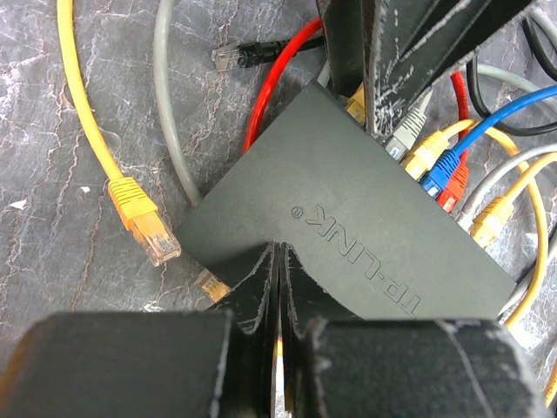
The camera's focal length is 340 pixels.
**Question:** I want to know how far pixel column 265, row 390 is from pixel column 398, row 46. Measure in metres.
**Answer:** Looks like 0.126 m.

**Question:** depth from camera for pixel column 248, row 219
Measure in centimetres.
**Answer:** 15.1 cm from the camera.

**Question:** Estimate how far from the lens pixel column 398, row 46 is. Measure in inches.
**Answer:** Roughly 5.1 in from the viewpoint.

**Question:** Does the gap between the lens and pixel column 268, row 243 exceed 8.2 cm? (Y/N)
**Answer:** Y

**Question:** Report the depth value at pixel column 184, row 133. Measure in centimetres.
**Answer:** I'd estimate 17.9 cm.

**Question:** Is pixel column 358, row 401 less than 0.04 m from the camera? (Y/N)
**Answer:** Y

